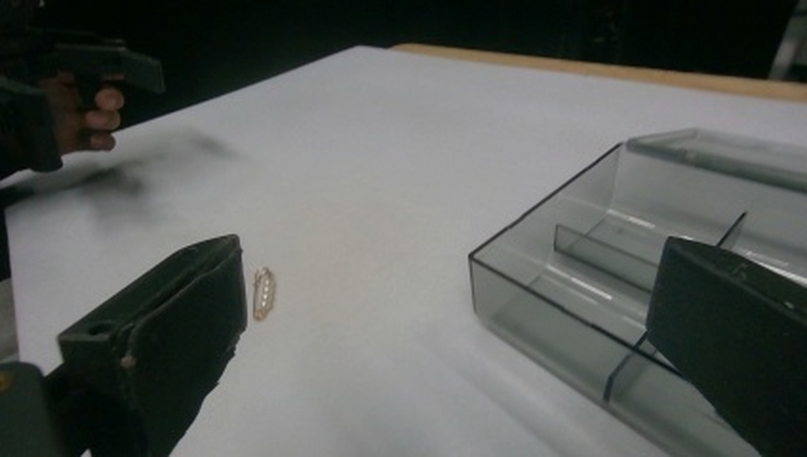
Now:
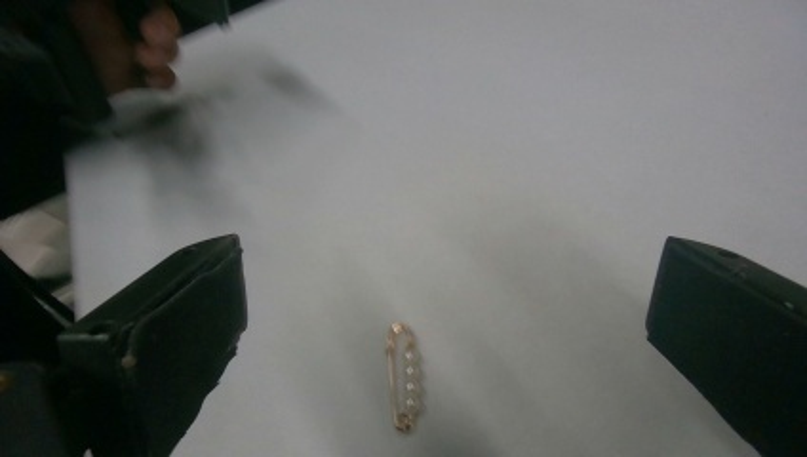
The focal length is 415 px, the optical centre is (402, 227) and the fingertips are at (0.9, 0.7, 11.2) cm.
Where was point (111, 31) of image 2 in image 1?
[68, 104]
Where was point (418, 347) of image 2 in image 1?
[275, 279]
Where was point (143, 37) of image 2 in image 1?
[97, 105]
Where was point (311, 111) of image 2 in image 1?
[226, 159]
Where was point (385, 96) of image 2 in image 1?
[282, 148]
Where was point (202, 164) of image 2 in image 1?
[142, 195]
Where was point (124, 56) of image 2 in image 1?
[76, 123]
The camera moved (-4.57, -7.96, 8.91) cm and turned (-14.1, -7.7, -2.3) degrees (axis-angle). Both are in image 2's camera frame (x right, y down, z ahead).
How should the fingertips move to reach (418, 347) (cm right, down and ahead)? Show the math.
In image 1: (275, 279)
Lens distortion: small
With the camera's turn undone = (275, 279) rotated by (14.1, 7.7, 2.3) degrees = (334, 172)
Parallax in y = 172 - 347 = -175 px
Pixels from centre = 172 - 227 = -55 px
Depth = (focal length * move down - pixels from centre * move ahead) / parallax = (415 * (-7.96) - (-55) * 8.91) / (-175) = (-3303.4 - (-490.05)) / (-175) = -2813.35 / (-175) = 16.1 cm
Right of the camera = (x - centre x) * depth / focal length = (418 - 402) * 16.1 / 415 = 0.6 cm
Down from the camera = (y - centre y) * depth / focal length = (347 - 227) * 16.1 / 415 = 4.7 cm
From the fingertips = (right, down, depth) - fingertips = (0.6, 4.7, 16.1) - (0.9, 0.7, 11.2) = (-0.3, 4.0, 4.9) cm
Between the fingers? no
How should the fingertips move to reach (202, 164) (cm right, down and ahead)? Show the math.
In image 1: (142, 195)
Lens distortion: small
With the camera's turn undone = (142, 195) rotated by (14.1, 7.7, 2.3) degrees = (207, 85)
Parallax in y = 85 - 164 = -79 px
Pixels from centre = 85 - 227 = -142 px
Depth = (focal length * move down - pixels from centre * move ahead) / parallax = (415 * (-7.96) - (-142) * 8.91) / (-79) = (-3303.4 - (-1265.22)) / (-79) = -2038.18 / (-79) = 25.8 cm
Right of the camera = (x - centre x) * depth / focal length = (202 - 402) * 25.8 / 415 = -12.4 cm
Down from the camera = (y - centre y) * depth / focal length = (164 - 227) * 25.8 / 415 = -3.9 cm
From the fingertips = (right, down, depth) - fingertips = (-12.4, -3.9, 25.8) - (0.9, 0.7, 11.2) = (-13.3, -4.6, 14.6) cm
Between the fingers? no
